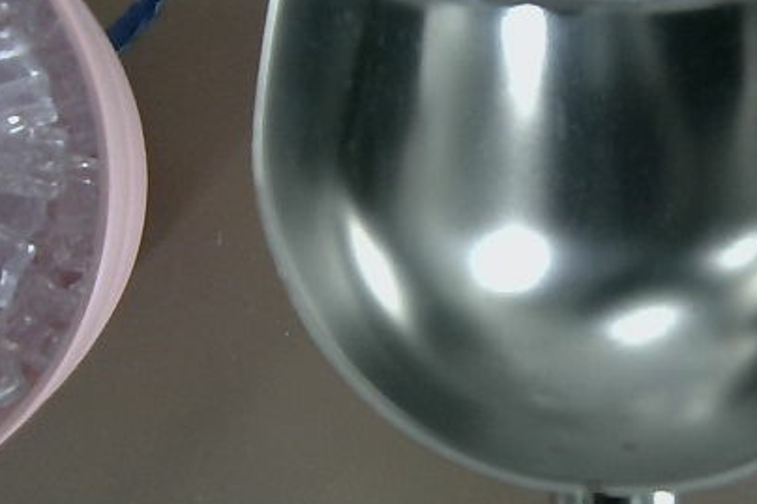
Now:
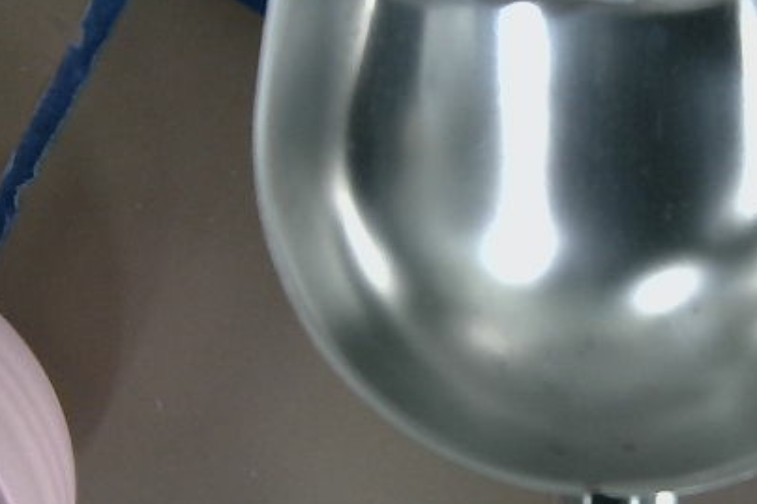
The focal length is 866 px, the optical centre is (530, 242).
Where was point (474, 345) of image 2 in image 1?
moved
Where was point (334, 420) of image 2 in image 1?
hidden
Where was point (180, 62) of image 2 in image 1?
out of view
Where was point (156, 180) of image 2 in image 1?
hidden
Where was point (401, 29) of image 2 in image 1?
moved
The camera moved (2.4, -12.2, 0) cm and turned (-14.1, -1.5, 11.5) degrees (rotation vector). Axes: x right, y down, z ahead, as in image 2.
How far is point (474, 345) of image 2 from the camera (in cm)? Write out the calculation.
Same point in image 1: it moved, so can't triangulate
Estimated depth: about 13.3 cm
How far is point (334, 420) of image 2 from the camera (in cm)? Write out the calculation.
Same point in image 1: hidden, so can't triangulate
Estimated depth: about 33.8 cm
